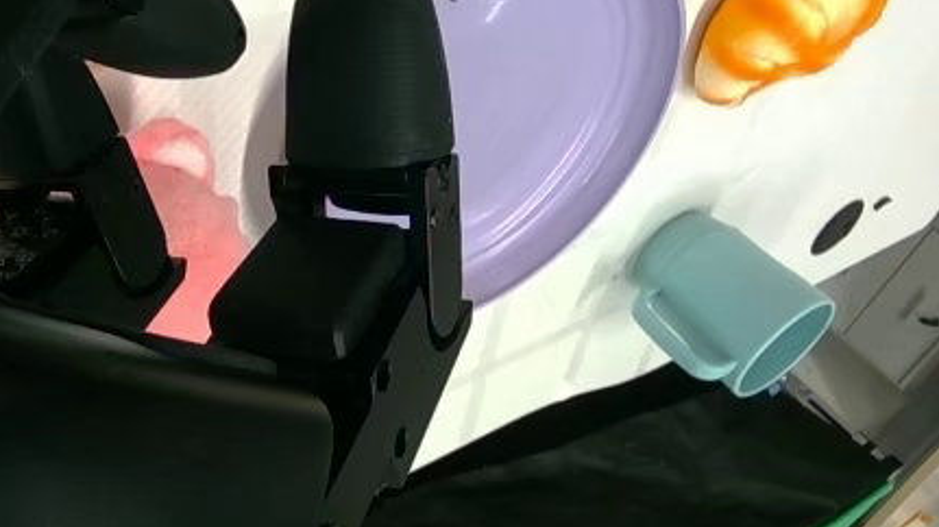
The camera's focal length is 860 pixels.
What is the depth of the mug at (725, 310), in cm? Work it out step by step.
Actual span ≈ 11.3 cm
Edges: (641, 249), (796, 362)
Apparent span = √((796 − 641)² + (362 − 249)²) = 192 px
Distance from the camera = focal length × actual span / apparent span = 860 × 11.3 / 192 = 50.6 cm
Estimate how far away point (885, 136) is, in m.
0.63
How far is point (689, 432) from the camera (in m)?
1.00
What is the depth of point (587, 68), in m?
0.38
